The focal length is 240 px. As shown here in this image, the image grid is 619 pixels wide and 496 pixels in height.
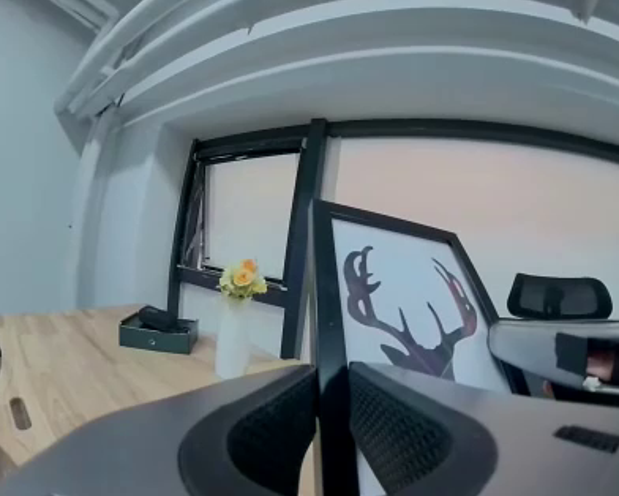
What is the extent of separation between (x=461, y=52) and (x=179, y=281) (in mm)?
1937

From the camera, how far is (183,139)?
144.1cm

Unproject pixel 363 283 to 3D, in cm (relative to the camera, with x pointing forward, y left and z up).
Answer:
(14.6, -3.4, -2.3)

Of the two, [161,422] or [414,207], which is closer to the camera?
[161,422]

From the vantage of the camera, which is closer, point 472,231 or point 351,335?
point 351,335

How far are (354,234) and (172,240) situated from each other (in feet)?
5.284

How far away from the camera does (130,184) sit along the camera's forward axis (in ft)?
4.492

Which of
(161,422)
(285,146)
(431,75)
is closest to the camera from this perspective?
(161,422)

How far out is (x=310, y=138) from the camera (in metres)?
1.142

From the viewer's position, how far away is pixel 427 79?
28.79 inches

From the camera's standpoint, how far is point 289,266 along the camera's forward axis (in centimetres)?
110.7

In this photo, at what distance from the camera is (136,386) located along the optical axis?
47.3 centimetres

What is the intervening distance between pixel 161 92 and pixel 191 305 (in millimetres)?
1391

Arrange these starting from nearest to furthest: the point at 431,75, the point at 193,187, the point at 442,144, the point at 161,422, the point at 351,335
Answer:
the point at 161,422, the point at 351,335, the point at 431,75, the point at 442,144, the point at 193,187

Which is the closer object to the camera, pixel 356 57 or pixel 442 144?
pixel 356 57

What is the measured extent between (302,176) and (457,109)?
0.769 meters

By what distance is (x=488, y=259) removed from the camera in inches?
32.96

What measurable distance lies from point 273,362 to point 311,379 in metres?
0.637

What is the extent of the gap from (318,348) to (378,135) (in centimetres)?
118.6

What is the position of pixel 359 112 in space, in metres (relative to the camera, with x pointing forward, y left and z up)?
(1.029, -0.226, 0.644)

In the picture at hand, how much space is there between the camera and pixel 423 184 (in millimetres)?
982

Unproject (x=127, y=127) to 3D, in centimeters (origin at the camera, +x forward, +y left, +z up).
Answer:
(155.6, 146.0, 95.5)

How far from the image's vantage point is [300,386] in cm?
9.8
